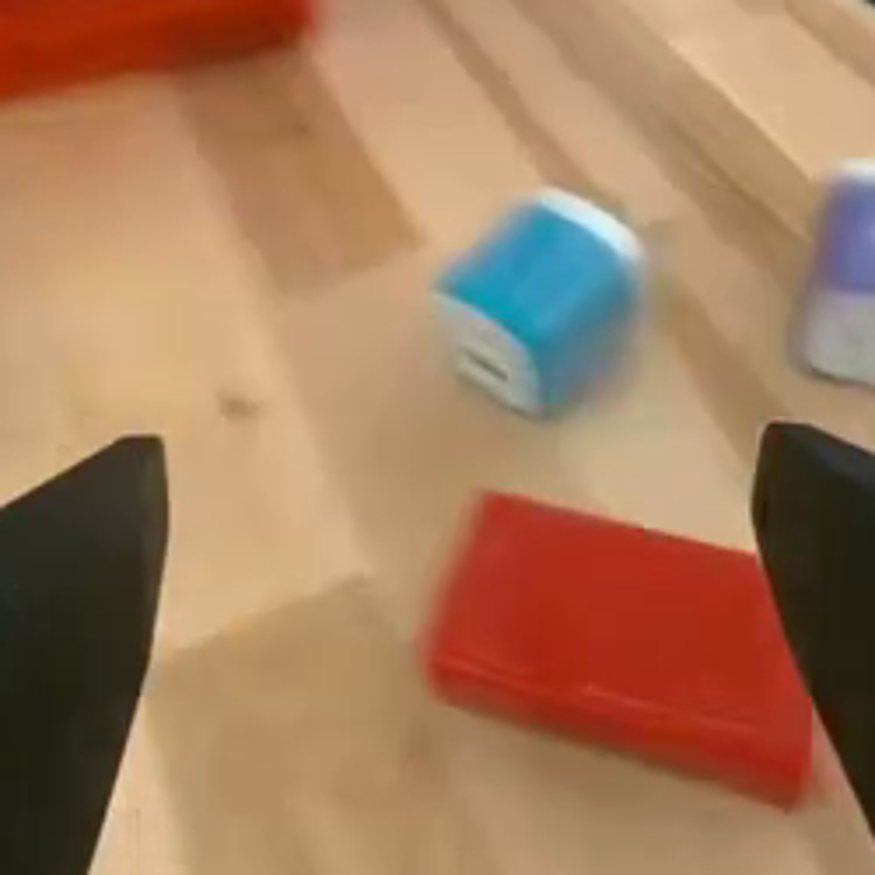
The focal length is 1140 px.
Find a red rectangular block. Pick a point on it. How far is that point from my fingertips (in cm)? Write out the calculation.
Where the fingertips would meet: pixel (476, 472), depth ~ 11.0 cm
Red rectangular block: pixel (610, 635), depth ~ 18.2 cm
Ahead = object depth - fingertip depth = 18.2 - 11.0 = 7.2 cm
Right of the fingertips ~ 2.8 cm
Down from the fingertips ~ 3.9 cm
Total distance = sqrt(ahead**2 + right**2 + down**2) = sqrt(7.2**2 + 2.8**2 + 3.9**2) = 8.7 cm
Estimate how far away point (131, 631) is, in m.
0.092
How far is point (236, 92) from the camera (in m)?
0.323
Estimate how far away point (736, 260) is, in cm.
25.2
